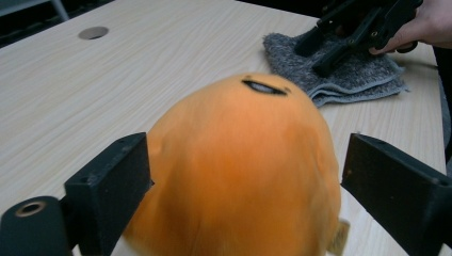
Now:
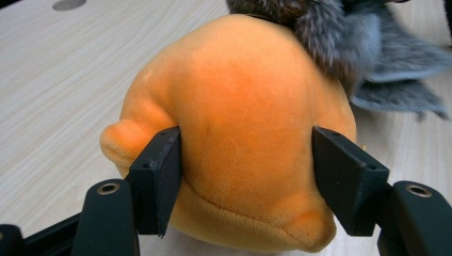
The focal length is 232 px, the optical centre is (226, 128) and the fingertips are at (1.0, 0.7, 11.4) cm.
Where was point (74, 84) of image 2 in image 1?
[94, 112]
